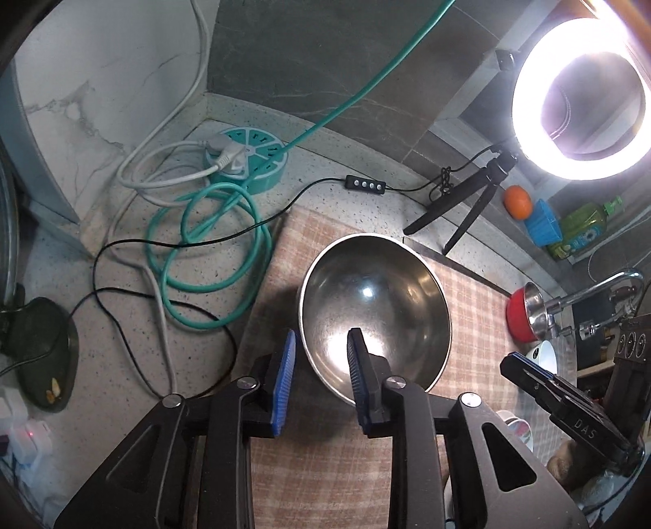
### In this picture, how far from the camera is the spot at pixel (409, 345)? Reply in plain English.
The distance between the lens and the spot at pixel (409, 345) is 214mm.

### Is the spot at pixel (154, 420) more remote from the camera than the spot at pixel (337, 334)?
Nope

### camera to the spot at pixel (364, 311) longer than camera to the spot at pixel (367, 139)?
Nope

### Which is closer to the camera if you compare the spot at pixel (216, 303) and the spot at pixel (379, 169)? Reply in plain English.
Depth-wise, of the spot at pixel (216, 303) and the spot at pixel (379, 169), the nearer is the spot at pixel (216, 303).

